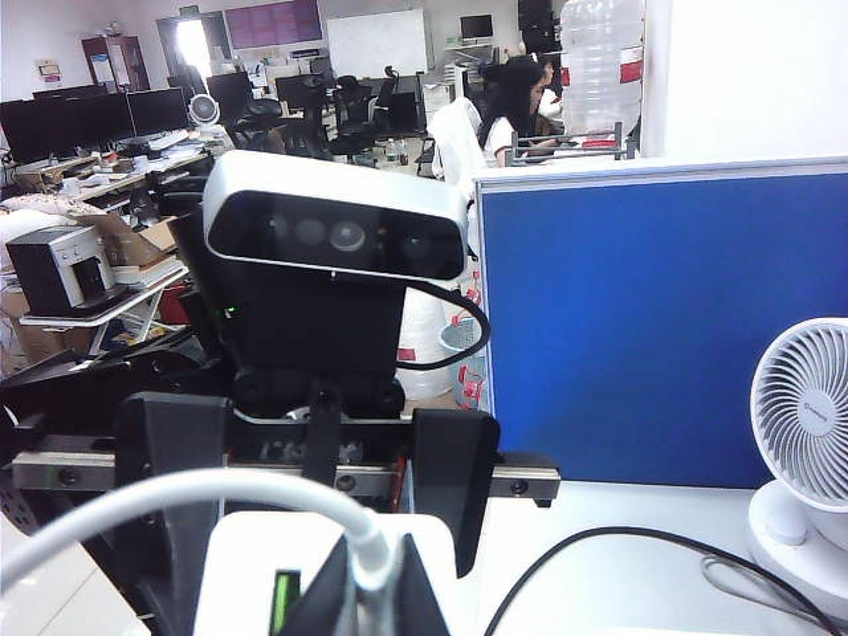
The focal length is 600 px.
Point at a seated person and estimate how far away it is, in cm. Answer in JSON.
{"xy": [521, 98], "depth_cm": 252.4}
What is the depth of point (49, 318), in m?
2.239
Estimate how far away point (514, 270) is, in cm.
69.3
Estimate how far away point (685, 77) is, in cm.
138.9
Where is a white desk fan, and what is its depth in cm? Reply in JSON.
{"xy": [803, 424], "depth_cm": 58.4}
